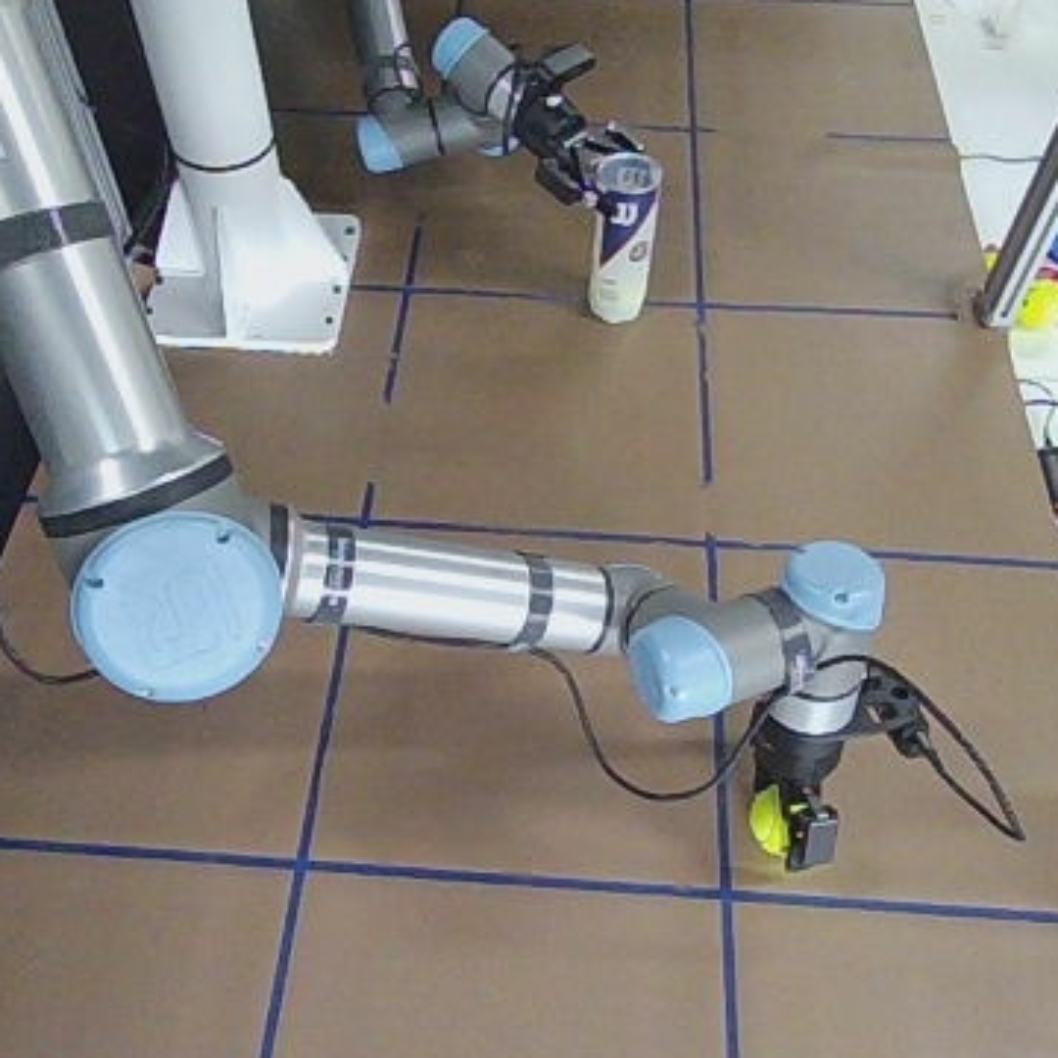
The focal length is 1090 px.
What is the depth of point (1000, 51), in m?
2.02
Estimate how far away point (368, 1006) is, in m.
0.95
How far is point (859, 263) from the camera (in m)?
1.52
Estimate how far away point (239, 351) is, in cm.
141.0
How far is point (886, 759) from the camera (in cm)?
108.4
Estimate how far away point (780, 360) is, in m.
1.41
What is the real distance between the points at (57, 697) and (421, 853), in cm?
41.7
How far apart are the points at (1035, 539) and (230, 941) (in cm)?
96.7
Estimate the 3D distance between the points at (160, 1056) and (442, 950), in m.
0.25
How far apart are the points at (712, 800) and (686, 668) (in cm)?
33.1
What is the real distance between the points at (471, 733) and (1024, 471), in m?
0.74
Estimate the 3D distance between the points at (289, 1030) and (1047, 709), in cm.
80.6
